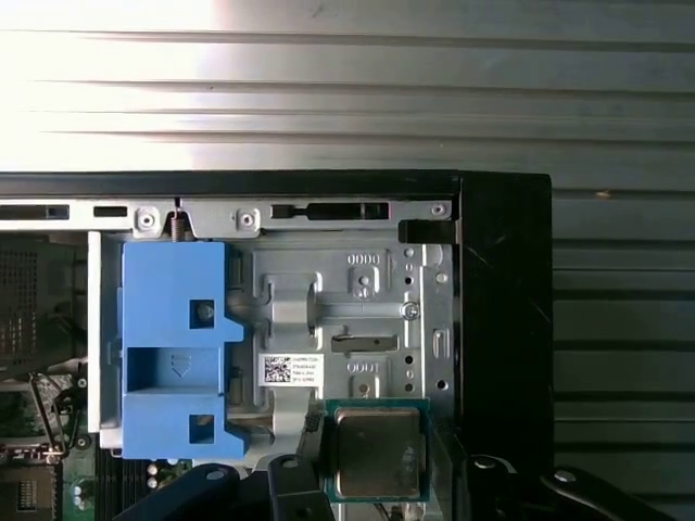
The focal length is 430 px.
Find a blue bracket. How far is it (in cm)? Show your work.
Pixel: (179, 331)
Edges: (183, 242), (185, 457)
Span in pixels = √((185 − 183)² + (457 − 242)²) = 215 px
True span ≈ 8.1 cm
Distance = focal length × true span / span in pixels = 430 × 8.1 / 215 = 16.2 cm
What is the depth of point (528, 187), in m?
0.161
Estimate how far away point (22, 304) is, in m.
0.272
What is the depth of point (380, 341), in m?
0.173
